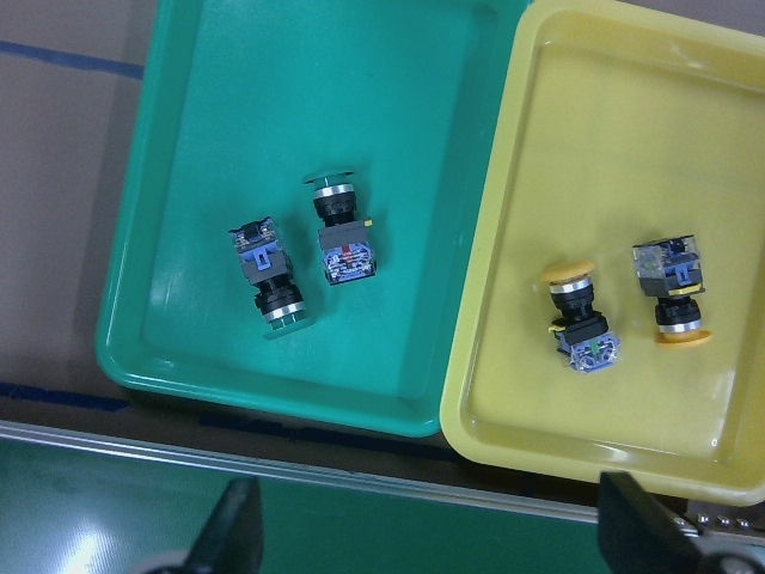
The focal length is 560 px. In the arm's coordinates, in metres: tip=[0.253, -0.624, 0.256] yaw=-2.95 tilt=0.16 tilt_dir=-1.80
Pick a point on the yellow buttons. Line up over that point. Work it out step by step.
Yellow buttons: at (579, 323)
Where the gripper would land: (381, 378)
Error right in the image ≈ 0.136 m
Error up in the image ≈ 0.038 m
Image right, in the arm's axes = (cos(yaw), sin(yaw)) = (cos(-2.95), sin(-2.95)) = (-0.982, -0.190)
Image up, in the arm's axes = (-sin(yaw), cos(yaw)) = (0.190, -0.982)
Move = error right × image right + error up × image up = 0.136 × (-0.982, -0.190) + 0.038 × (0.190, -0.982) = (-0.126, -0.063) m
Goal = tip + move = (0.253, -0.624) + (-0.126, -0.063) = (0.127, -0.687) m
Distance to move = √((-0.126)² + (-0.063)²) = 0.141 m
Lined up to begin with (within 0.02 m)? 0.141 ≥ 0.02, so no
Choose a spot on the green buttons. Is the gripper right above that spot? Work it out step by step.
Green buttons: at (269, 275)
Where the gripper would land: (381, 378)
Error right in the image ≈ -0.073 m
Error up in the image ≈ 0.074 m
Image right, in the arm's axes = (cos(yaw), sin(yaw)) = (cos(-2.95), sin(-2.95)) = (-0.982, -0.190)
Image up, in the arm's axes = (-sin(yaw), cos(yaw)) = (0.190, -0.982)
Move = error right × image right + error up × image up = -0.073 × (-0.982, -0.190) + 0.074 × (0.190, -0.982) = (0.086, -0.059) m
Goal = tip + move = (0.253, -0.624) + (0.086, -0.059) = (0.339, -0.683) m
Distance to move = √(0.086² + (-0.059)²) = 0.104 m
Lined up (within 0.02 m)? 0.104 ≥ 0.02, so no
